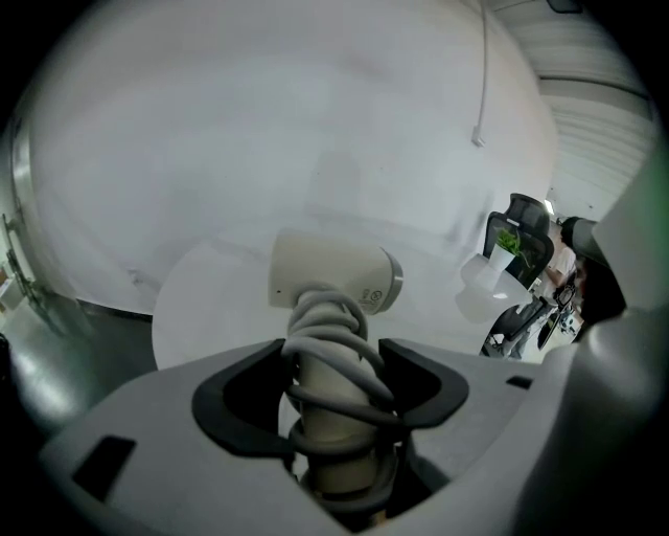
### I'd like the distance from the camera to the surface at (423, 194). Measure in centimetres.
60.3 cm.

### How far does the surface at (446, 217) sit from the surface at (348, 144)? Measure in centimetres.
59.9 cm.

### Estimate the camera's range to the surface at (385, 180). Measure in centimetres.
54.4 cm.

